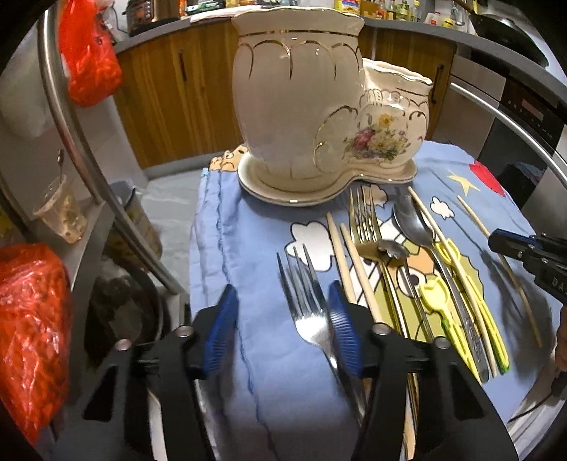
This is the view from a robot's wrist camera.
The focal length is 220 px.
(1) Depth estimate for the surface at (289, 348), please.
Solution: Somewhere near 11.3 centimetres.
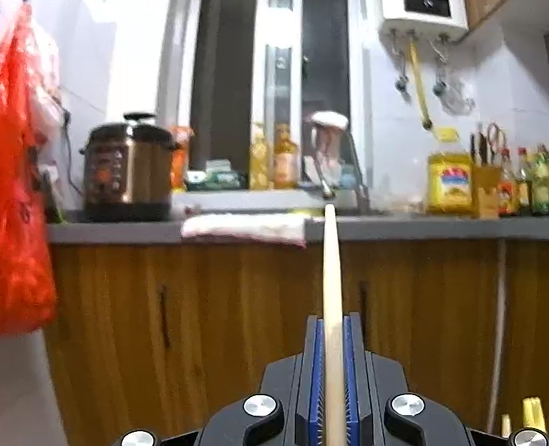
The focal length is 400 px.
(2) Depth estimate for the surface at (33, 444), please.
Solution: Somewhere near 74.2 centimetres.
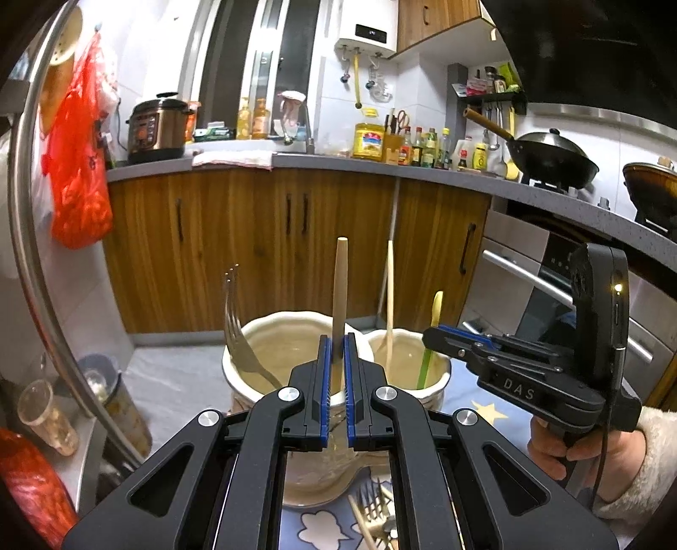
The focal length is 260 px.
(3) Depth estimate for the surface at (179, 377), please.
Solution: Somewhere near 84.2 centimetres.
